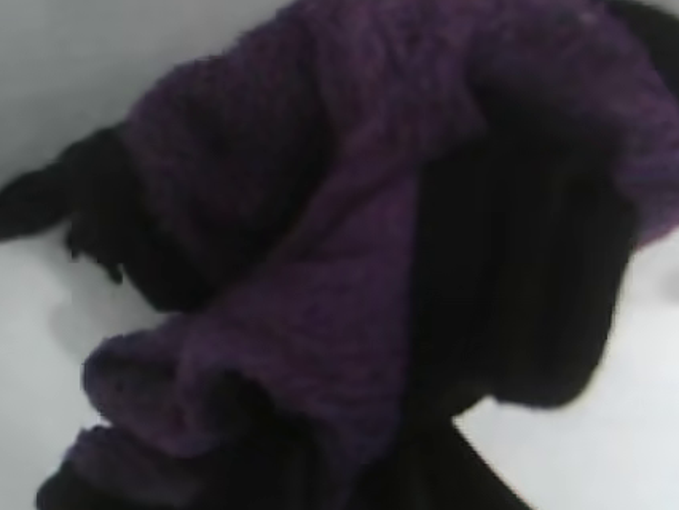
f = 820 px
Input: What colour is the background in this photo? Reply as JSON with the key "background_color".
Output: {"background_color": "white to light grey"}
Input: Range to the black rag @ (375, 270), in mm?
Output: approximately 101 mm
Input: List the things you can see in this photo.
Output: purple and black fabric, pale surface
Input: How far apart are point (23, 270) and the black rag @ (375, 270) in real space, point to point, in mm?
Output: approximately 80 mm
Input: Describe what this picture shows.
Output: A blurry close-up shows crumpled, fuzzy purple fabric with black parts on a pale white or grey surface.
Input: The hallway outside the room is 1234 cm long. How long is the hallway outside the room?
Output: The hallway is 1234 cm long.
